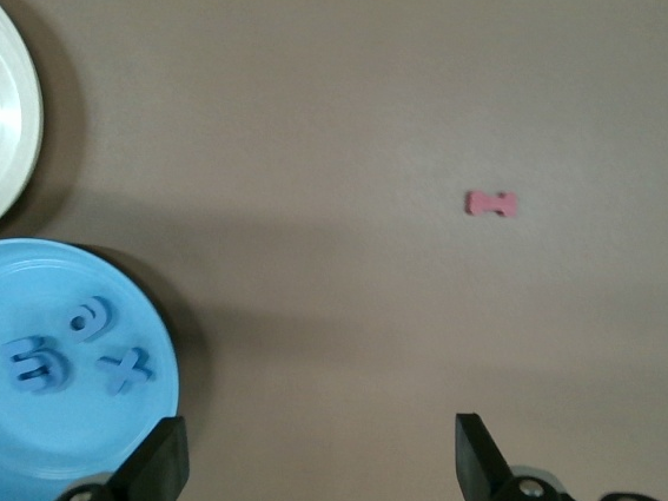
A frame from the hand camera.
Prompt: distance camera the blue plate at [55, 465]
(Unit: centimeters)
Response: I'd estimate 32.3 centimeters.

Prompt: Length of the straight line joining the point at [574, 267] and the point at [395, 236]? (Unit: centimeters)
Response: Straight line: 13.1 centimeters.

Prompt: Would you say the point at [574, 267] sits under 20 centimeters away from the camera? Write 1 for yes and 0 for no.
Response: 0

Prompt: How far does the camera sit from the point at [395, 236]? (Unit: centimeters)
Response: Somewhere near 31.8 centimeters.

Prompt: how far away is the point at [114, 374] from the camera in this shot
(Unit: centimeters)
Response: That's 31.8 centimeters.

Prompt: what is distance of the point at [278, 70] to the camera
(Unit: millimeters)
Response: The depth is 308 millimeters.

